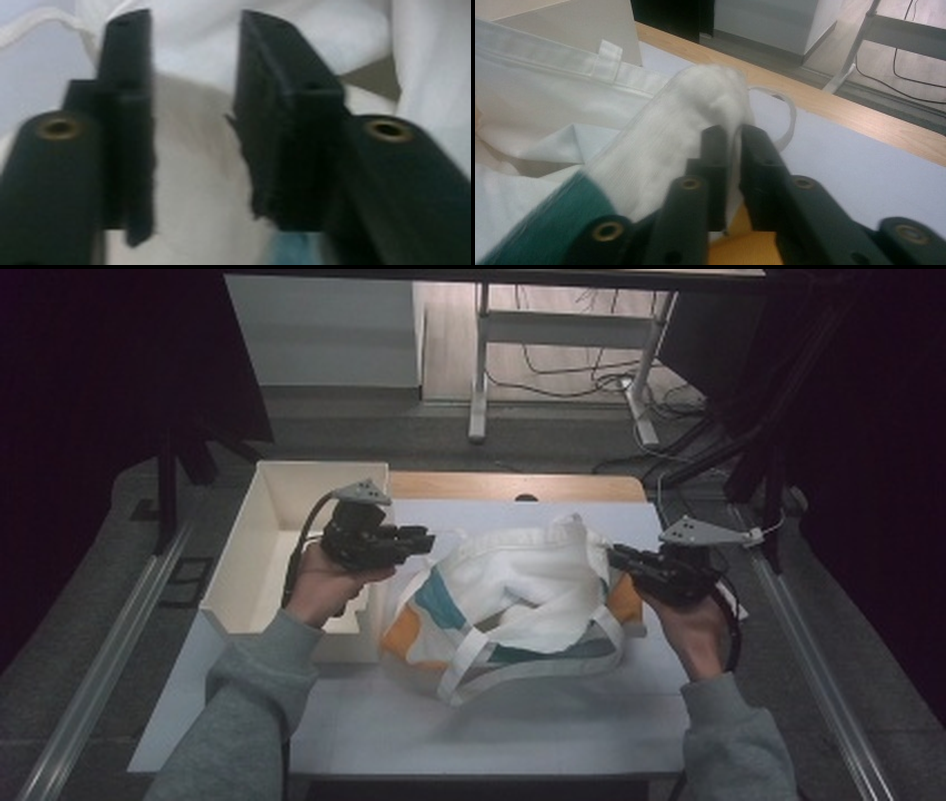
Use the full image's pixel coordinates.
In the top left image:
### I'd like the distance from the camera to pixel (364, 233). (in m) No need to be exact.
Somewhere near 0.08m.

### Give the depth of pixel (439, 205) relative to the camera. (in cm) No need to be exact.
Its depth is about 7cm.

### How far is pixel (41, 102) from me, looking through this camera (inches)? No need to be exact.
Its depth is about 12in.

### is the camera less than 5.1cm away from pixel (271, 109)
no

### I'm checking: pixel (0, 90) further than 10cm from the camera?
yes

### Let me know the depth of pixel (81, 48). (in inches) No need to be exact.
Roughly 14in.

